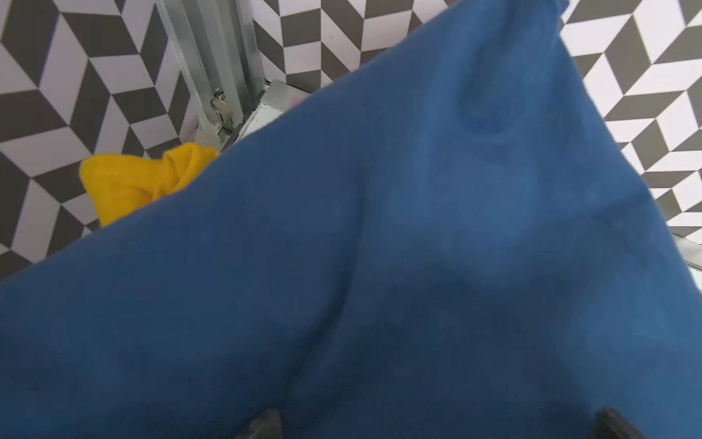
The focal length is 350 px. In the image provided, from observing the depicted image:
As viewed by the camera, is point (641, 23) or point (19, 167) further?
point (19, 167)

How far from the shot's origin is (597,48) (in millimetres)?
174

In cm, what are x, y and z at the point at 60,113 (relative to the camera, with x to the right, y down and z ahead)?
(-14.7, -5.1, 20.9)

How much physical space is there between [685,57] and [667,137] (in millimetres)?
56

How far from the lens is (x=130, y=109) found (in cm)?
24.6

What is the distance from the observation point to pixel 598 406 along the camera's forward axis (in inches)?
3.66

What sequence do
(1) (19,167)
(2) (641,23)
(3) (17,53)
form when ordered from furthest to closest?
(1) (19,167)
(3) (17,53)
(2) (641,23)

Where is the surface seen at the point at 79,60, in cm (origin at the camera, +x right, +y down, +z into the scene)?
(-13.7, -7.7, 20.7)

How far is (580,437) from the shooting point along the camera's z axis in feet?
0.293

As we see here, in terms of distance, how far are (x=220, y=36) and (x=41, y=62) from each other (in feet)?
0.288

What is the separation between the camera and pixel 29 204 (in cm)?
21.2

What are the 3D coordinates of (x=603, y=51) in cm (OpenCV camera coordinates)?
(14.0, -8.8, 17.4)

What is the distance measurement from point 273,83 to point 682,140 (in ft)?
0.964

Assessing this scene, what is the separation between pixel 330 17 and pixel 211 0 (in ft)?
0.227

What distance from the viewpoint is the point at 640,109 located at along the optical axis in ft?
0.628

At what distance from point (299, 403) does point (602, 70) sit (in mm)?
220

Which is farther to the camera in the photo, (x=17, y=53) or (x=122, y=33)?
(x=122, y=33)

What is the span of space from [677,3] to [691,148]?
101mm

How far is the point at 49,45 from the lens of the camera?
19.1 centimetres

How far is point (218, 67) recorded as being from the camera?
0.840ft

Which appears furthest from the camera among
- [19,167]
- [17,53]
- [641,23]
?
[19,167]

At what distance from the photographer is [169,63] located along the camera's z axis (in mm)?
250
